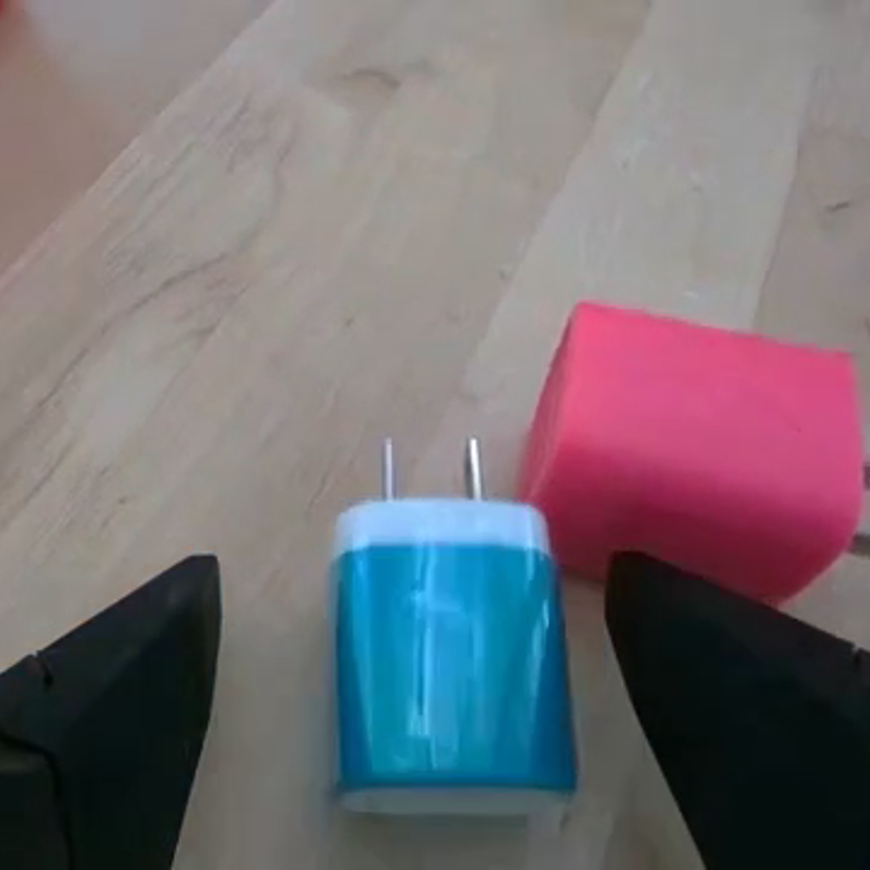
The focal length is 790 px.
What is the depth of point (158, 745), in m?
0.080
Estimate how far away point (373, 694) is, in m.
0.088
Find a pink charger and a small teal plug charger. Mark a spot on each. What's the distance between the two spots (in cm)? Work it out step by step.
Pink charger: pixel (697, 467), depth ≈ 10.1 cm
Small teal plug charger: pixel (448, 615), depth ≈ 9.2 cm
Difference in the image plane ≈ 3.8 cm
Depth difference = 10.1 - 9.2 = 0.9 cm
Straight-line distance = sqrt(difference in the image plane^2 + depth difference^2) = sqrt(3.8^2 + 0.9^2) = 3.9 cm
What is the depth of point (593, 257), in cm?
16.3
